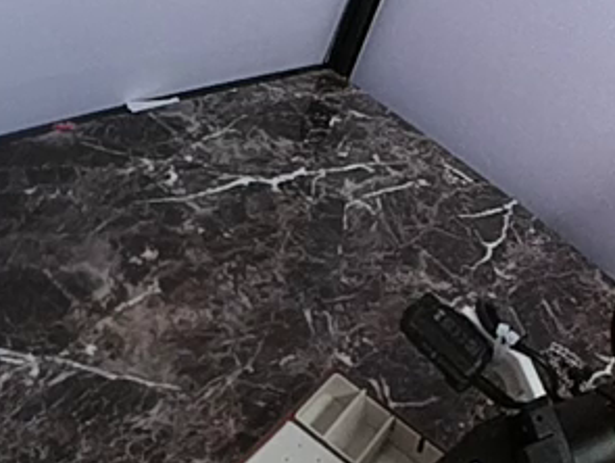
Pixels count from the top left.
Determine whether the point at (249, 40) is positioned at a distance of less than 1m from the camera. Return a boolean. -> True
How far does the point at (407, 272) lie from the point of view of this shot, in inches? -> 24.8in, roughly.
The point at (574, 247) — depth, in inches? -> The camera is 30.7in from the point at (574, 247).
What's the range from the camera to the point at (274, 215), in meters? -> Close to 0.624m.
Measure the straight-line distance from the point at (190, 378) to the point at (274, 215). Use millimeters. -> I get 209mm.
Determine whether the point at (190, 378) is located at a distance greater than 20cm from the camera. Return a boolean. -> True
